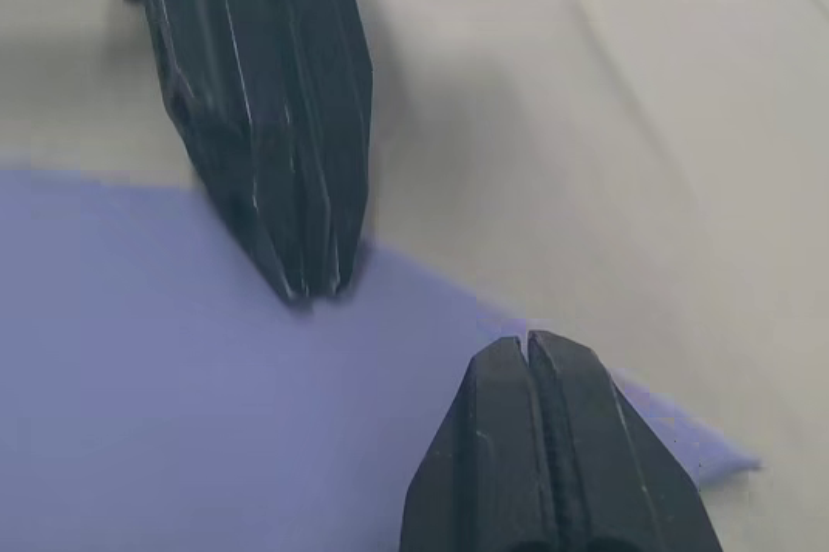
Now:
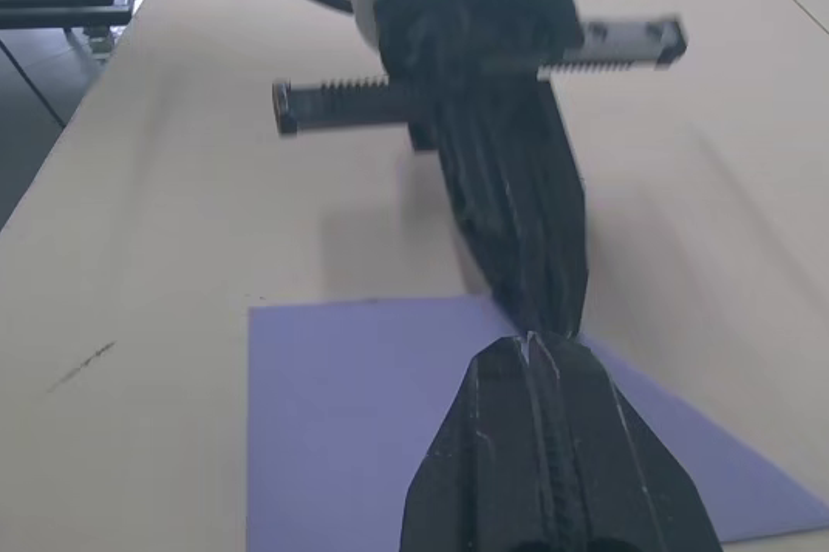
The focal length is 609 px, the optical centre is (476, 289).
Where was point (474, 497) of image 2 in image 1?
on the gripper
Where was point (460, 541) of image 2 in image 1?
on the gripper
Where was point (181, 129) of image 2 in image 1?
out of view
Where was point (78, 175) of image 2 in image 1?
out of view
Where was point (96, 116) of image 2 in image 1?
out of view
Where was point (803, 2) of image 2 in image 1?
out of view
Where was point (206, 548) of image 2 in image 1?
out of view
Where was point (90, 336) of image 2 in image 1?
out of view
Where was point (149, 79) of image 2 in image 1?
out of view
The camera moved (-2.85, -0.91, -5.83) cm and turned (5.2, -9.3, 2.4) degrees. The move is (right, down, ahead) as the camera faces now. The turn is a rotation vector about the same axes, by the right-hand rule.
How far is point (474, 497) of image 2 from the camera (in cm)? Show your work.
Match in image 1: it moves with the camera, so can't triangulate
Depth ≈ 6.3 cm
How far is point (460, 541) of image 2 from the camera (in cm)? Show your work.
Match in image 1: it moves with the camera, so can't triangulate
Depth ≈ 6.0 cm
